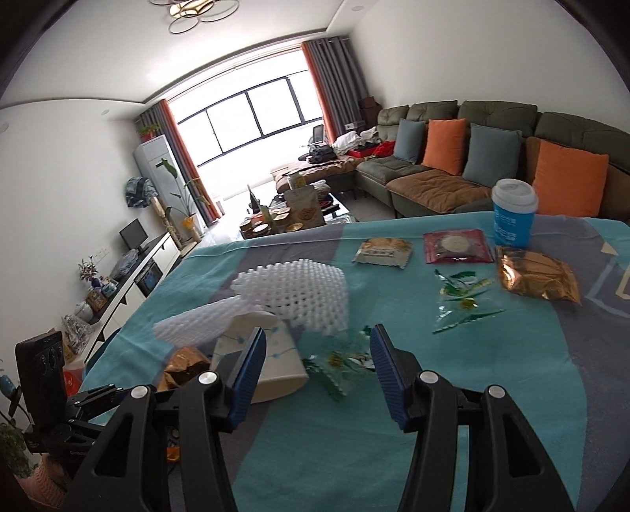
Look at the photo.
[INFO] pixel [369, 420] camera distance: 0.14 meters
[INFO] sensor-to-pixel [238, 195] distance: 4.62 meters
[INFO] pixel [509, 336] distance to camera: 0.15 meters
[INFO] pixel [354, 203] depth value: 2.40 meters
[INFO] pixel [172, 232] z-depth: 2.86 meters
